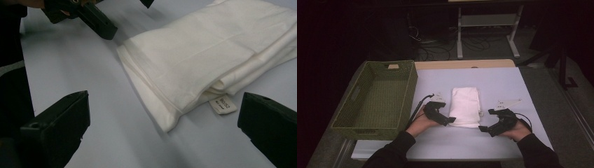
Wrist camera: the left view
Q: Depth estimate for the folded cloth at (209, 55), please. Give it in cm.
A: 17.2 centimeters
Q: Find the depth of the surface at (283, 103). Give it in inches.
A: 6.2 inches
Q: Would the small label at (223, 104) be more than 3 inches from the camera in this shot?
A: yes
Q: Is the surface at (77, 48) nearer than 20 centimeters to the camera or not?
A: no
